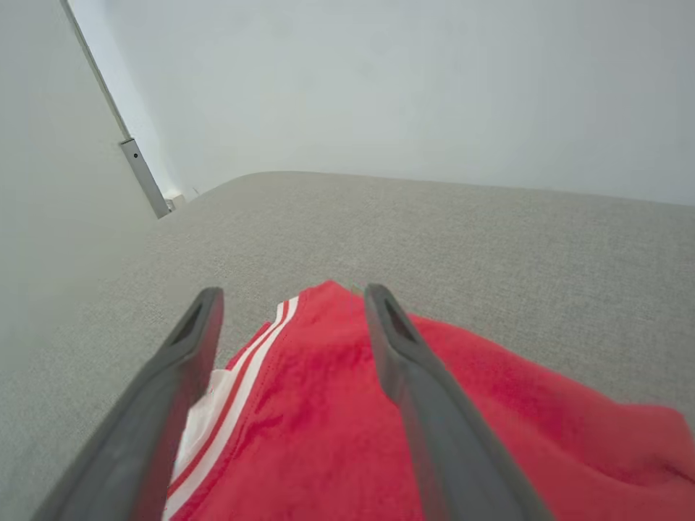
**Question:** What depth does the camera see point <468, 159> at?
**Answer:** about 57.9 centimetres

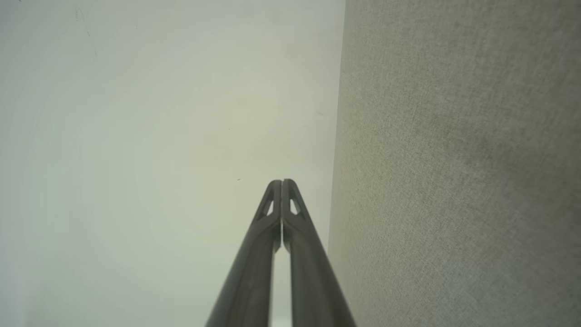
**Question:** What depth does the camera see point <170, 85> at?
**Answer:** about 38.3 centimetres

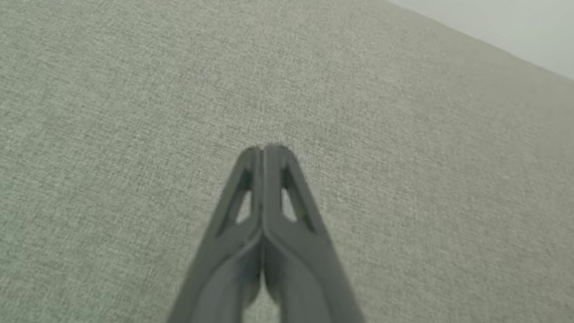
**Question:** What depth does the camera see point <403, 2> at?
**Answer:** about 65.0 centimetres

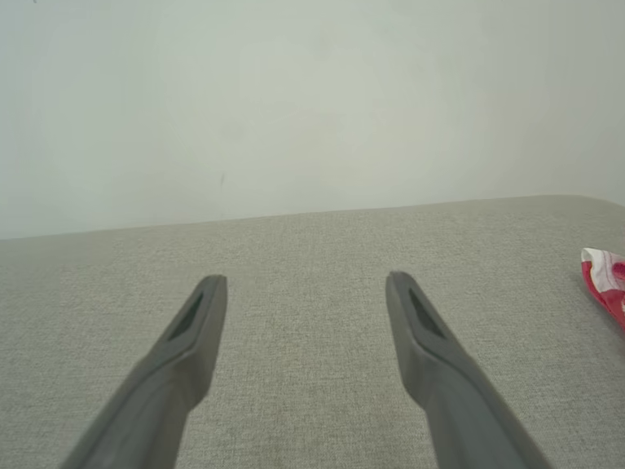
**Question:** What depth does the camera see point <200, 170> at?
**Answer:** about 60.9 centimetres

